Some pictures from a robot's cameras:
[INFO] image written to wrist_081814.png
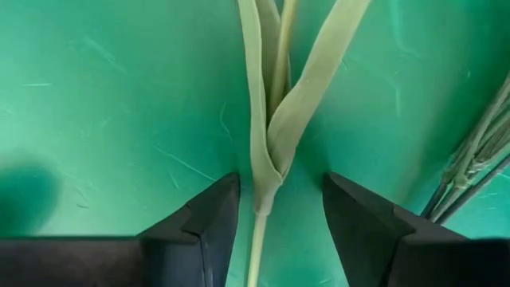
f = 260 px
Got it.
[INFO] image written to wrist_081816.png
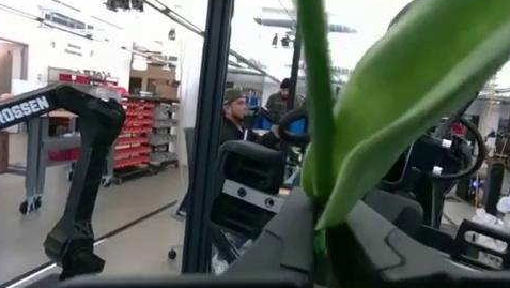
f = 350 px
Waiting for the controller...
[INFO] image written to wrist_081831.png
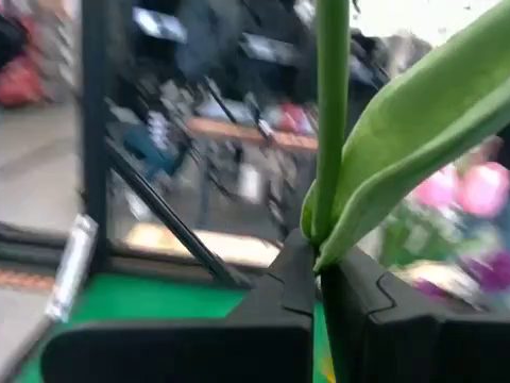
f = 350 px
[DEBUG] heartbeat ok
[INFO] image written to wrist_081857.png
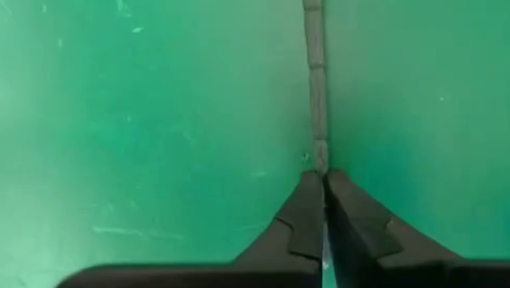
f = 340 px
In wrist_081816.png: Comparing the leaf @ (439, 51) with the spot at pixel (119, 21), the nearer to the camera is the leaf @ (439, 51).
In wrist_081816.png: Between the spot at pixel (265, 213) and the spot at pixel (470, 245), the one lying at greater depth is the spot at pixel (265, 213).
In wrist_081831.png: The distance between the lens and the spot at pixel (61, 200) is 2.632 m.
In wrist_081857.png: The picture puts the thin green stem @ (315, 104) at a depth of 0.102 m.
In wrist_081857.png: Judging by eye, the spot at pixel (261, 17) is 0.105 m from the camera.
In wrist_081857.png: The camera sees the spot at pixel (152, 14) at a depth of 0.114 m.
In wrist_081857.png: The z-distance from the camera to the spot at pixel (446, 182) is 0.093 m.
